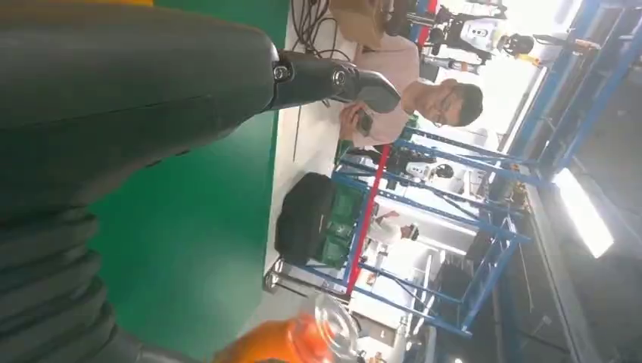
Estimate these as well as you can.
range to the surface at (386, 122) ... 5 ft
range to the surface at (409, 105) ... 5 ft
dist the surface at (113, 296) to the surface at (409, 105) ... 4 ft
